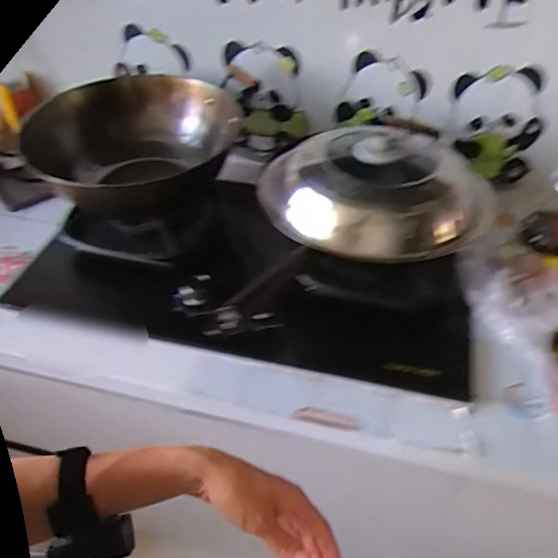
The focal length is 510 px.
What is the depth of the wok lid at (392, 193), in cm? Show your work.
Opposite edges: (256, 193), (494, 193)
Physical span ≈ 34.8 cm
Apparent span = 494 − 256 = 238 px
Depth = focal length × physical span / apparent span = 510 × 34.8 / 238 = 74.6 cm
